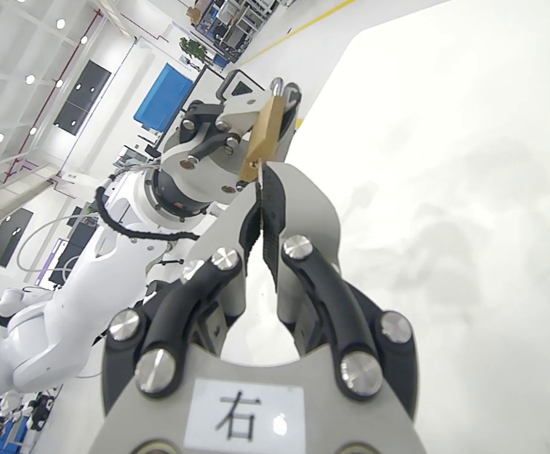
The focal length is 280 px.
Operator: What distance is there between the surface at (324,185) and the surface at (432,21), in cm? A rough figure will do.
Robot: 29 centimeters
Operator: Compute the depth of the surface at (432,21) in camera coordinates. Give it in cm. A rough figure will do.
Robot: 37 centimeters
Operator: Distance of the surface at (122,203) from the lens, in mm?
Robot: 270 millimeters
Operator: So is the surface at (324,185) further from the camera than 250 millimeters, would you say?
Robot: Yes
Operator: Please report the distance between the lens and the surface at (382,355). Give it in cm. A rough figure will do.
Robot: 7 centimeters
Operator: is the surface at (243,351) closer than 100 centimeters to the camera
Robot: Yes
